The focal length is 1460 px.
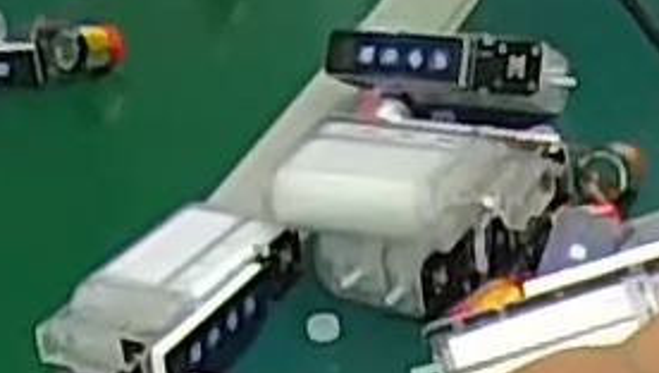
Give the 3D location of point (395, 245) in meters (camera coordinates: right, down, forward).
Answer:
(0.018, 0.016, 0.402)

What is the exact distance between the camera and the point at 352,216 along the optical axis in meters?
0.403

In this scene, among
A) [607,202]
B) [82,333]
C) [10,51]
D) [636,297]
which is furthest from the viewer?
[10,51]

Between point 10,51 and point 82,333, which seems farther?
point 10,51

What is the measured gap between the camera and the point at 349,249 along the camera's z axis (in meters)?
0.413

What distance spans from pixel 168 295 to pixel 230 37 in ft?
1.194

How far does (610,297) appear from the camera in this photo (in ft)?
1.130

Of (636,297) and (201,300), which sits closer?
(636,297)

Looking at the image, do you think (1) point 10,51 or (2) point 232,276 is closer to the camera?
(2) point 232,276

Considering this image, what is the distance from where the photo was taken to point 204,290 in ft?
1.318

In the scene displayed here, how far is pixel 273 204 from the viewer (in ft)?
1.382

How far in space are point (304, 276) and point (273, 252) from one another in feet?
0.043

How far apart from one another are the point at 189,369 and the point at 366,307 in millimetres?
58

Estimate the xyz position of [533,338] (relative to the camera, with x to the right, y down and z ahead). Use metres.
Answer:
(0.048, 0.036, 0.346)

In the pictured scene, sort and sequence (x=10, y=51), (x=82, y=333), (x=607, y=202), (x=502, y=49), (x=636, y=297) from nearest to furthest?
(x=636, y=297), (x=82, y=333), (x=607, y=202), (x=502, y=49), (x=10, y=51)

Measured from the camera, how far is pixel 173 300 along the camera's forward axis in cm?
39.6

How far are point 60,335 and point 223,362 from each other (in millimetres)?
42

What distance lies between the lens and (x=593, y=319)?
345 millimetres

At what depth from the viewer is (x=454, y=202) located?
38.8 cm

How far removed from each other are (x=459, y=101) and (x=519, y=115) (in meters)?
0.023

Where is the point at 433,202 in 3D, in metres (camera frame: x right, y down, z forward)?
(0.027, 0.004, 0.388)

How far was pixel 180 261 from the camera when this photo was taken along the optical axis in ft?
1.358
